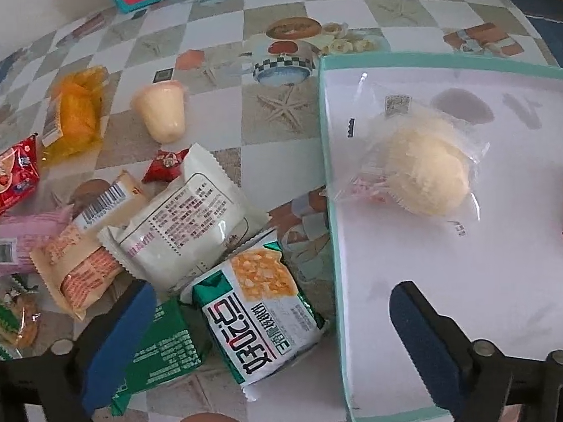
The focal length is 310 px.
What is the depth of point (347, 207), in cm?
18.7
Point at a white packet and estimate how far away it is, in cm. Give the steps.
Position in the image: (184, 222)
Endpoints: (135, 269), (233, 181)
Size in pixels = sqrt((233 - 135)**2 + (269 - 181)**2) = 132 px
True size ~ 7.8 cm
Distance from the camera = focal length * true size / size in pixels = 310 * 7.8 / 132 = 18.3 cm
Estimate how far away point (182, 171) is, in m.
0.172
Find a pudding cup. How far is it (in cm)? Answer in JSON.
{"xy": [161, 113], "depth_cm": 21.4}
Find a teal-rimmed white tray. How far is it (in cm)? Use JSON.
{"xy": [329, 151], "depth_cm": 17.3}
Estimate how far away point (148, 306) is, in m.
0.098
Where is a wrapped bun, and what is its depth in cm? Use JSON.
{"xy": [422, 166], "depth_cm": 14.2}
